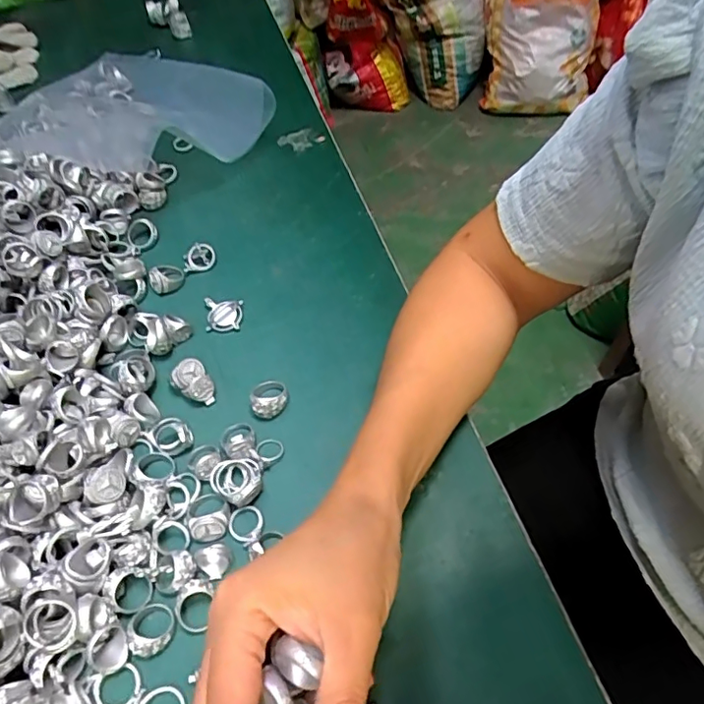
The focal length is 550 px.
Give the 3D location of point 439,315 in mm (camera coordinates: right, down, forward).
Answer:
(53, -23, 338)

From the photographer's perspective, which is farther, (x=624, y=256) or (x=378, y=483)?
(x=624, y=256)

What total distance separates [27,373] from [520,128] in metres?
1.817

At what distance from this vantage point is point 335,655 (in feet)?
0.653

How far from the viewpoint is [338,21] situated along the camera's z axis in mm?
1576

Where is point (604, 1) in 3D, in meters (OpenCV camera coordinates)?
(0.754, -1.047, 1.647)

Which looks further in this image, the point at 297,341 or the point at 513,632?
the point at 297,341

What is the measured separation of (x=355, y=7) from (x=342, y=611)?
67.99 inches

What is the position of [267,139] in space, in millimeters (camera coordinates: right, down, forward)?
(-81, -204, 529)

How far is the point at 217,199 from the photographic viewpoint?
20.06 inches

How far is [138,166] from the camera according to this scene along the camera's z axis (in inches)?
20.76

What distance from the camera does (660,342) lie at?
0.263 metres

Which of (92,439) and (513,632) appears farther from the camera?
(92,439)

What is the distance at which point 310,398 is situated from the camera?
0.382 meters

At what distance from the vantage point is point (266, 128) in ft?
1.707

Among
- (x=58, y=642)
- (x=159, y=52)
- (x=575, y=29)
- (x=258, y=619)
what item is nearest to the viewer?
(x=258, y=619)

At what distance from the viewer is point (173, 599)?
309 mm

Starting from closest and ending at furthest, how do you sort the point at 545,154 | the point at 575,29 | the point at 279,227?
the point at 545,154, the point at 279,227, the point at 575,29

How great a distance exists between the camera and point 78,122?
0.558 meters

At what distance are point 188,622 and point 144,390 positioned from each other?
0.507 feet

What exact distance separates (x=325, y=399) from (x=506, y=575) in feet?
0.517

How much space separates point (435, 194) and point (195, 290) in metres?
1.328

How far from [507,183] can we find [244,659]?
0.963 feet
